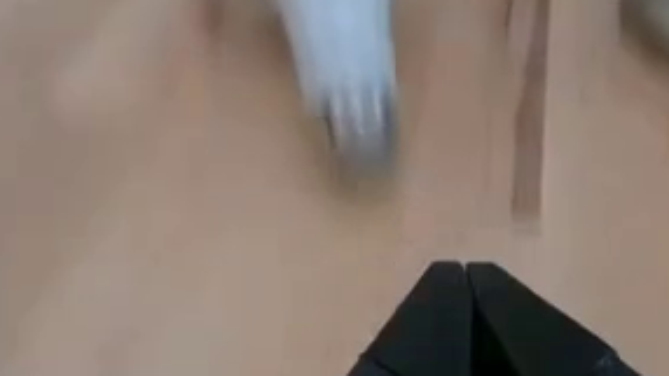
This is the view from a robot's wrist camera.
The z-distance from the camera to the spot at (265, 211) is 0.251m.
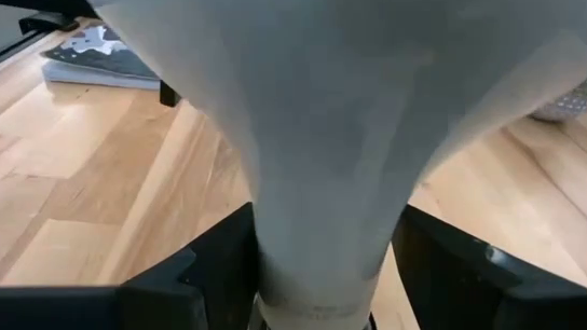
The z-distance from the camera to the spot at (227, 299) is 0.072m.
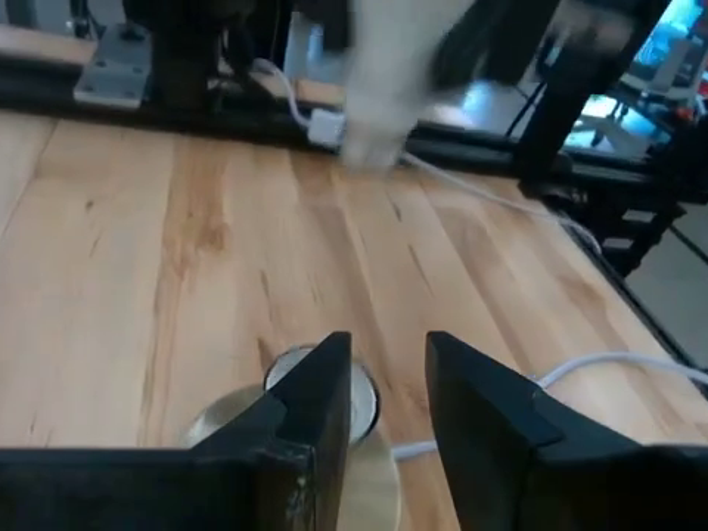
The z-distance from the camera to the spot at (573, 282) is 0.396m.
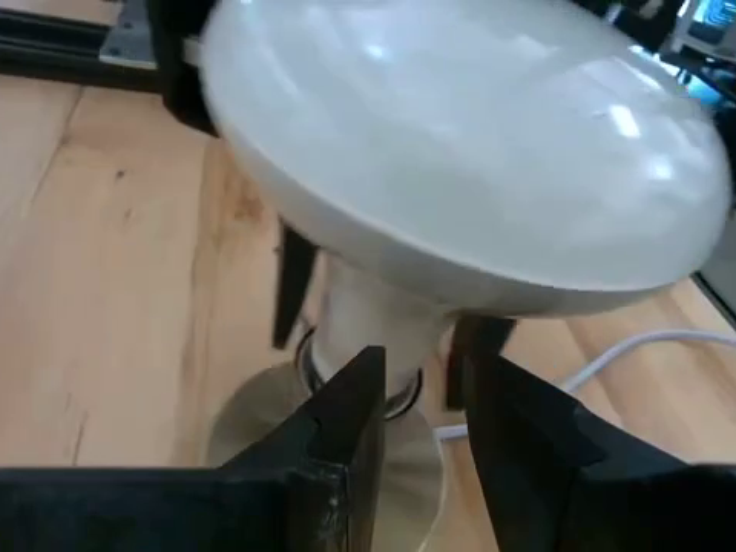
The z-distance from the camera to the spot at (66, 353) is 0.222m.
